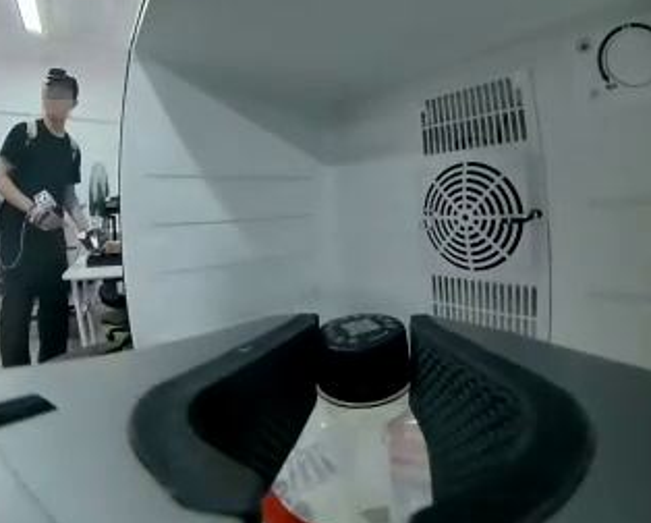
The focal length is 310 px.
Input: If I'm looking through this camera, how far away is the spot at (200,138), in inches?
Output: 10.2
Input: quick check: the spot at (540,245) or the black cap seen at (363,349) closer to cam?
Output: black cap seen at (363,349)
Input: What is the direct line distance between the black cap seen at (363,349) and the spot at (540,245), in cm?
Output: 16.3
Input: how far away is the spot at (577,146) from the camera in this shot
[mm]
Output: 151
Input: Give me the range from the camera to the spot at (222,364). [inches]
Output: 3.0
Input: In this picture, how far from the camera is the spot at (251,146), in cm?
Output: 28.8
